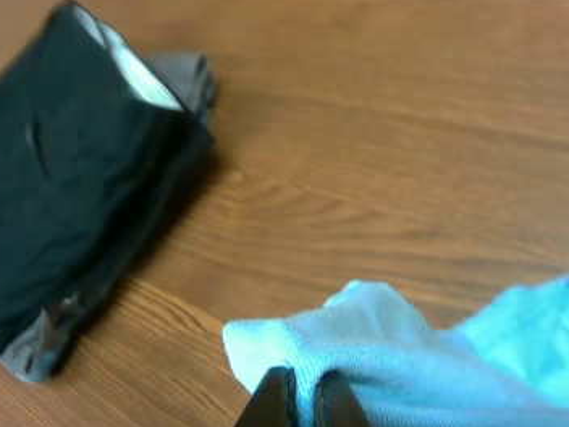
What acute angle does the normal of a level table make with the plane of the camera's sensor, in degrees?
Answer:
53
